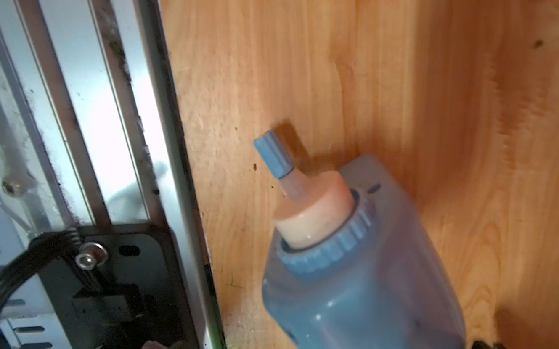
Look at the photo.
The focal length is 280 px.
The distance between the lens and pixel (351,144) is 0.141 m.
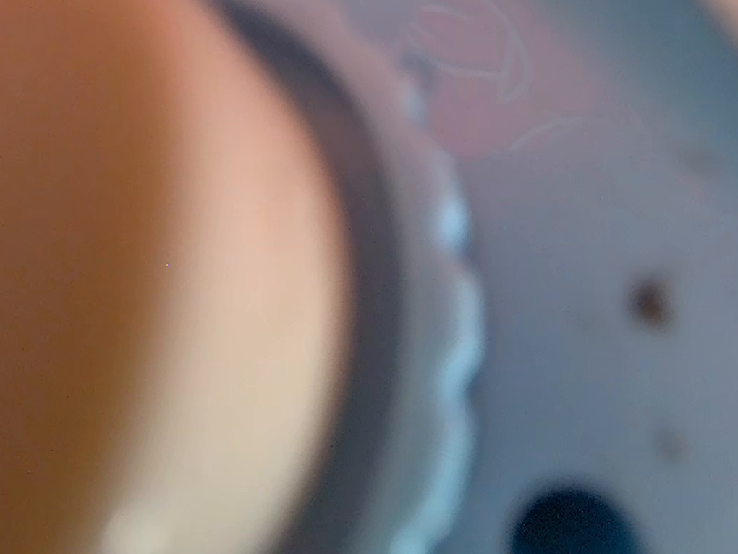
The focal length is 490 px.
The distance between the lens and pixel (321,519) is 0.074 m.
